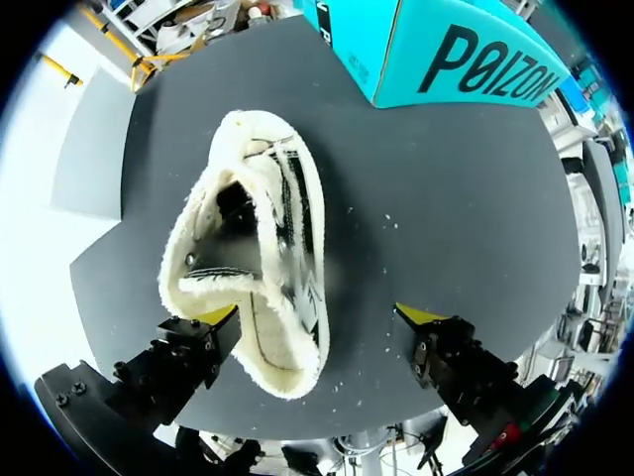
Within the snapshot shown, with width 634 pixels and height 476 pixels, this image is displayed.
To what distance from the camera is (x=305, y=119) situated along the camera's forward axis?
0.672 feet

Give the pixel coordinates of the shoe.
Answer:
(254,249)

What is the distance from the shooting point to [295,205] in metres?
0.144

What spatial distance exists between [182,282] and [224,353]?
4.4 centimetres

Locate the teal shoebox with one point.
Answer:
(447,50)

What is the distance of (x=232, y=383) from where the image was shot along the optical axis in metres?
0.194

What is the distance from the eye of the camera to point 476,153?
0.188 meters

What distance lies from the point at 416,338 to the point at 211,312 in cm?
10.2

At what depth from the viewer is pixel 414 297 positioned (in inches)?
7.30

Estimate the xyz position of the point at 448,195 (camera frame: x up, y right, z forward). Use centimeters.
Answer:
(4.2, 13.8, 18.8)

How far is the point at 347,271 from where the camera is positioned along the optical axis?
0.193m

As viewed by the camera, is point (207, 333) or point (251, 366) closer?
point (207, 333)

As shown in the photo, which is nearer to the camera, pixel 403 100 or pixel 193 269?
pixel 193 269

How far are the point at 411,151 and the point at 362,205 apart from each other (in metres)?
0.084

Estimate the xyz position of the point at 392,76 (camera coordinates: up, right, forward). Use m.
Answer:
(0.149, 0.070, 0.146)

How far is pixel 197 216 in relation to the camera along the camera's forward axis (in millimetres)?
119

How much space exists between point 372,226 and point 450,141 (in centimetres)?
14.5

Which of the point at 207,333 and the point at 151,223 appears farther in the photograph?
the point at 151,223

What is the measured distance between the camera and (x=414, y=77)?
0.481 feet
